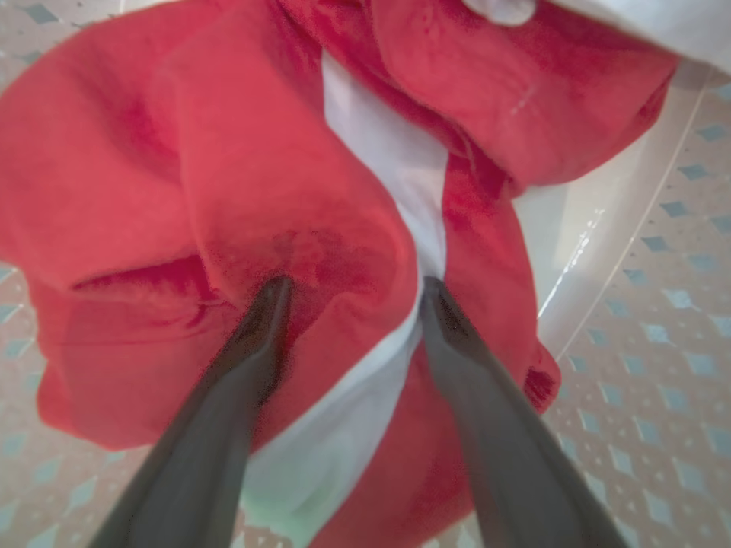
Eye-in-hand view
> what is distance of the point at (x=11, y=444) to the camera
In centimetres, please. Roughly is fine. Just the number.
11
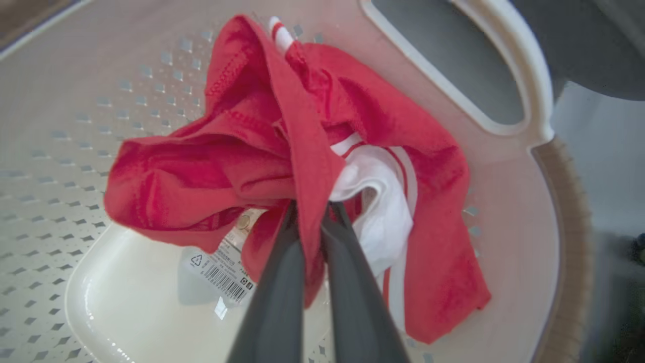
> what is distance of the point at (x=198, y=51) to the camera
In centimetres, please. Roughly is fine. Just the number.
14
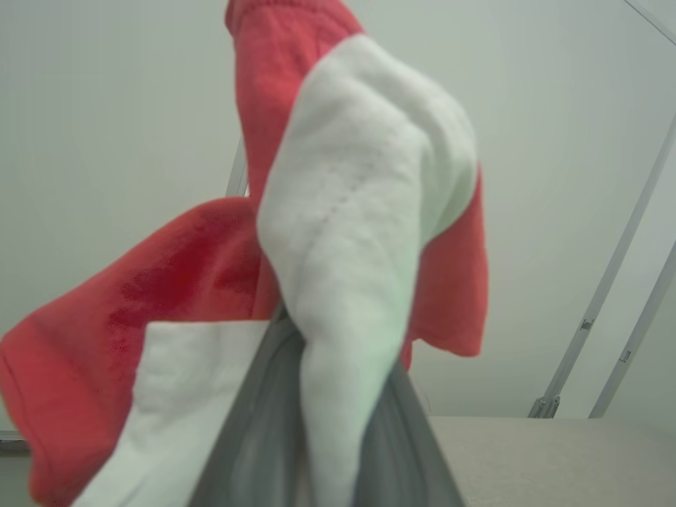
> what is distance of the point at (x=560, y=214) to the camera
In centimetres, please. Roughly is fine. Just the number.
91
